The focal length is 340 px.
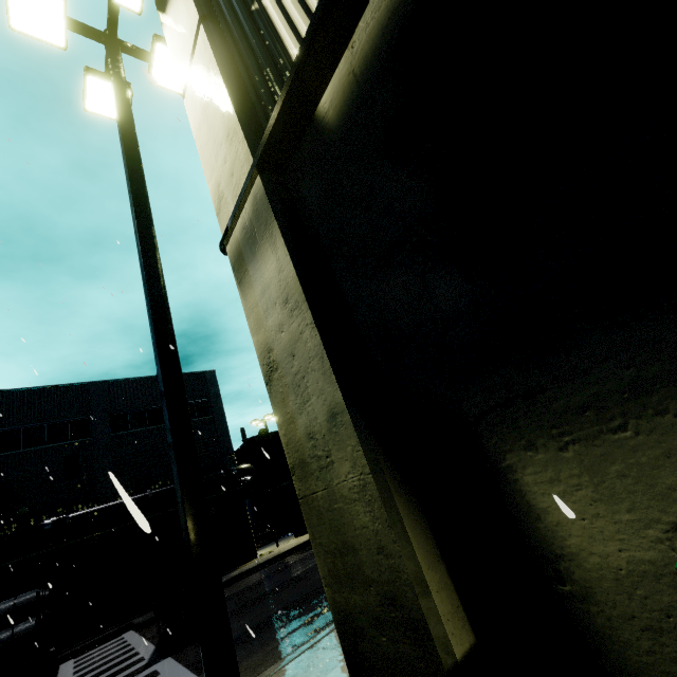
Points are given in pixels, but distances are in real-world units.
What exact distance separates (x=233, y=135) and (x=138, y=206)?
1.57m

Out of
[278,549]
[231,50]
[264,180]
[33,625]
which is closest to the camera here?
[264,180]

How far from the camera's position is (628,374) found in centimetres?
117

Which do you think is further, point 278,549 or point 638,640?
point 278,549

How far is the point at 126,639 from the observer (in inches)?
604

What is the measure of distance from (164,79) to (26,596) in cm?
1489

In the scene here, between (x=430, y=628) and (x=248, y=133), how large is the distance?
3698 millimetres

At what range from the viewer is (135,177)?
4129 millimetres

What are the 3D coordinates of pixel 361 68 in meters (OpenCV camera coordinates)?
(0.14, -1.70, 2.13)

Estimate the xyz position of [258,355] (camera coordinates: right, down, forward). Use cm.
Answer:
(-69, 15, 294)

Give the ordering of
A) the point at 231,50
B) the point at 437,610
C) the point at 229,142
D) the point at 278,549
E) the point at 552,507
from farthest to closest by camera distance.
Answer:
the point at 278,549 > the point at 231,50 > the point at 229,142 > the point at 437,610 > the point at 552,507

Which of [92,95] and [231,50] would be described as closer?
[231,50]

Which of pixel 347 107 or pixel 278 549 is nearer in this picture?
pixel 347 107

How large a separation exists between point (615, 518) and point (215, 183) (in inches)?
158

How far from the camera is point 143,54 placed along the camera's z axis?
18.6ft

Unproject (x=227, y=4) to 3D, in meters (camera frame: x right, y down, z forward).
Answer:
(-1.20, -3.62, 3.68)

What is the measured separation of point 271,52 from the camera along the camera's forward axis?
2.99 metres

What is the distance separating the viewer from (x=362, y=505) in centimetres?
196

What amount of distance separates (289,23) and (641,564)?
3.96m

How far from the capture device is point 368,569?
1.94 m

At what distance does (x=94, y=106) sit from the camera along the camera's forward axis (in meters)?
6.02

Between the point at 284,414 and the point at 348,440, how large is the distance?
769 millimetres

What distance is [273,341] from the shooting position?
272 centimetres
